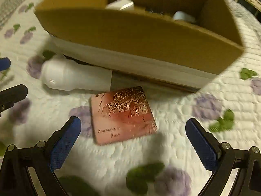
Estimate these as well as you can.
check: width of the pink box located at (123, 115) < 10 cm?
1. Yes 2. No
1.
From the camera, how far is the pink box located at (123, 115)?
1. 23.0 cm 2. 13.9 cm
2.
